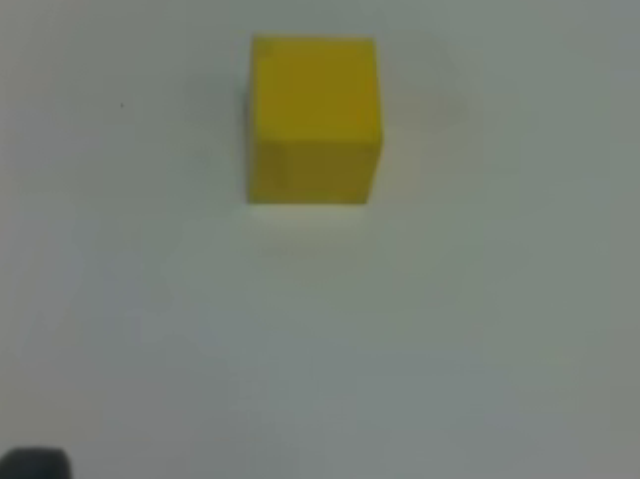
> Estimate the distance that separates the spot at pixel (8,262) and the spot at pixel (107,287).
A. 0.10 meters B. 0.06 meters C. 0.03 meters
C. 0.03 meters
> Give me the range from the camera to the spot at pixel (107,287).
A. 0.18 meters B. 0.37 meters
B. 0.37 meters
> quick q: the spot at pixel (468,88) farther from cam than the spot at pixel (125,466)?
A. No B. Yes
B. Yes
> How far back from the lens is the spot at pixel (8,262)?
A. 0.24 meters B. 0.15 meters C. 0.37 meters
C. 0.37 meters
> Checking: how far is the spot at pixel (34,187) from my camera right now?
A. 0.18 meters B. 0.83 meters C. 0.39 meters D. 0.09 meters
C. 0.39 meters
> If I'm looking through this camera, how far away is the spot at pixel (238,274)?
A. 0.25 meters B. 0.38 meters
B. 0.38 meters
